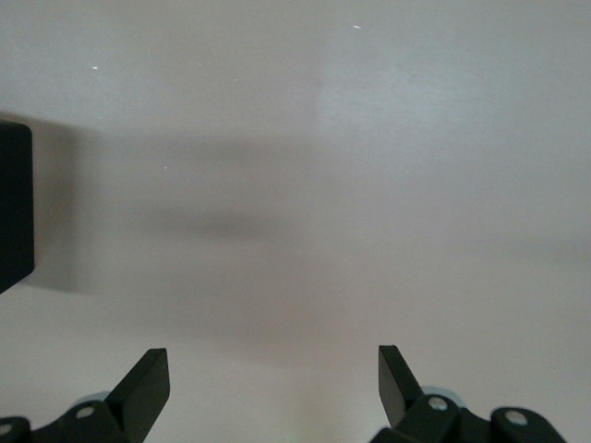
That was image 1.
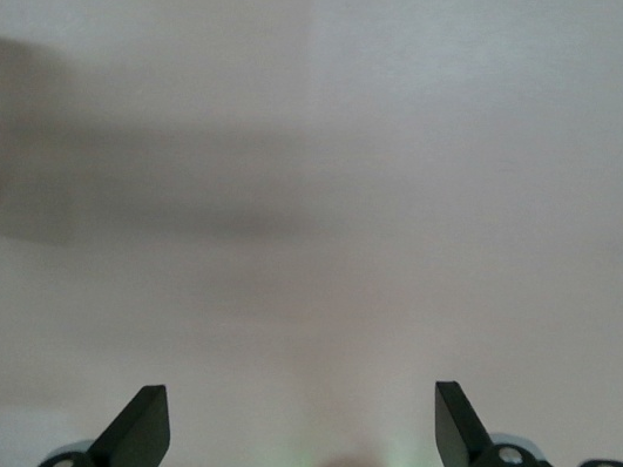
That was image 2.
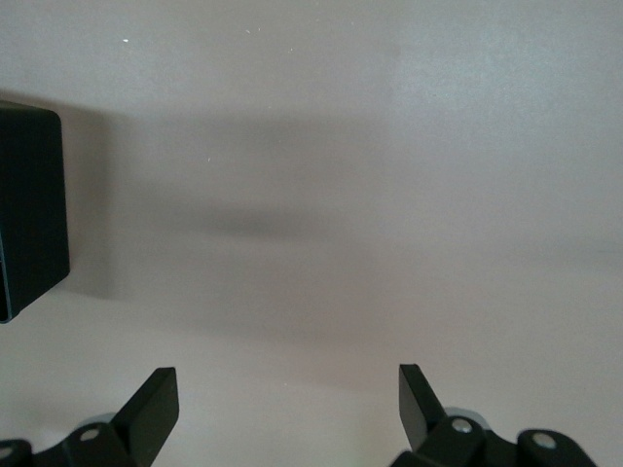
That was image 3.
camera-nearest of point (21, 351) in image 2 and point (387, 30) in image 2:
point (387, 30) in image 2
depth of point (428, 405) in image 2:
65.7 centimeters
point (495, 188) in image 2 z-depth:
54.5 centimeters
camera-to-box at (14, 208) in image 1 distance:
46.7 centimeters
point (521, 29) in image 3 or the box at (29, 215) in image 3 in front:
point (521, 29) in image 3
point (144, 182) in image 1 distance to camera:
49.1 centimeters
